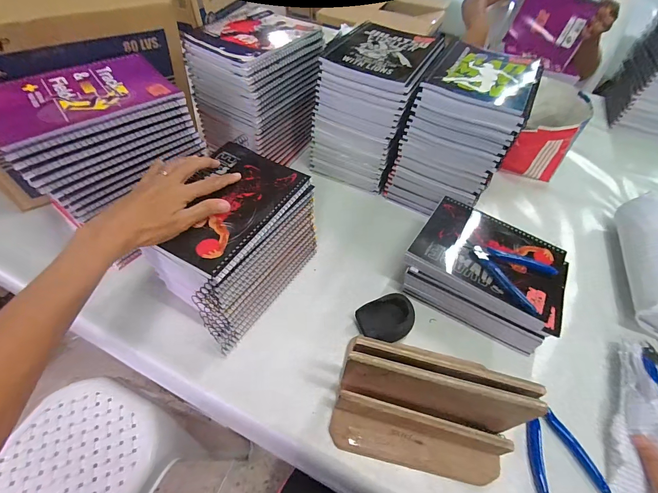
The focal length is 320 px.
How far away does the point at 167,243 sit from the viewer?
0.362m

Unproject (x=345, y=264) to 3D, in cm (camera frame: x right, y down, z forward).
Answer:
(2.8, 3.1, 54.0)

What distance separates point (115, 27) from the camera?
43.4cm

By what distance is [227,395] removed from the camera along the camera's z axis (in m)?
0.417

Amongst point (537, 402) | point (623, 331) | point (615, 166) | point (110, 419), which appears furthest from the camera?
point (615, 166)

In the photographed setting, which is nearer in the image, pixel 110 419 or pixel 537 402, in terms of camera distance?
pixel 537 402

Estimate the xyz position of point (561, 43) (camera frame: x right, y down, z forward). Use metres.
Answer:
(0.598, -0.524, 0.822)

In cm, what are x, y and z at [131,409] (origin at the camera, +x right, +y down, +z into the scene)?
(-37.0, 30.7, 59.9)

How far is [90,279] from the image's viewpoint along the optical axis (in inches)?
11.41

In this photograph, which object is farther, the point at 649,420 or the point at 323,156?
the point at 323,156

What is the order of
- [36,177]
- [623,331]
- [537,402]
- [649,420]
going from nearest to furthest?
[537,402] < [36,177] < [649,420] < [623,331]

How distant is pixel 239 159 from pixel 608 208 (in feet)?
2.347

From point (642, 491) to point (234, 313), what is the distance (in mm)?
511

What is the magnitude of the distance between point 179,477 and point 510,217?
3.742 feet

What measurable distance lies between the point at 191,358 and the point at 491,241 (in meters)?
0.465

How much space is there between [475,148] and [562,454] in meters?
0.421

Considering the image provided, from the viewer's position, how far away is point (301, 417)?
39.8 cm

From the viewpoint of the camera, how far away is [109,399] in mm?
606

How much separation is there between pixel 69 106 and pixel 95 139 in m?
0.054

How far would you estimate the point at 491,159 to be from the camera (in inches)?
19.22

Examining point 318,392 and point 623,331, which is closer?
point 318,392

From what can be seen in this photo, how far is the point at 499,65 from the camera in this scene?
51.7 cm

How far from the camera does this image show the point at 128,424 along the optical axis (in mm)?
586
